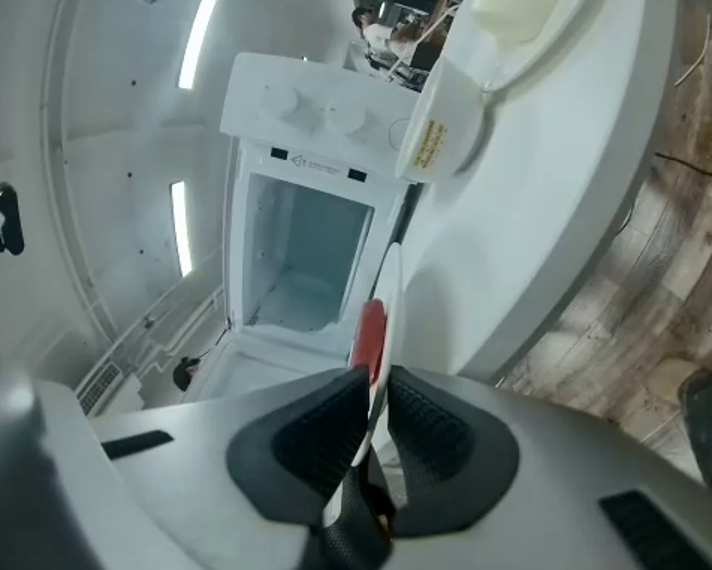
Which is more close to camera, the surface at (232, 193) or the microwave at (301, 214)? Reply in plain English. Going with the surface at (232, 193).
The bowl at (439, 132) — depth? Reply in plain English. Somewhere near 10.7 cm.
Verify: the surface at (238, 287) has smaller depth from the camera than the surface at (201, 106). Yep.
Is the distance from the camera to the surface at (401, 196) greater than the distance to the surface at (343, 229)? Nope.
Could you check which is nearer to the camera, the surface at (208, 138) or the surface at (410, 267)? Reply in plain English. The surface at (410, 267), I think.
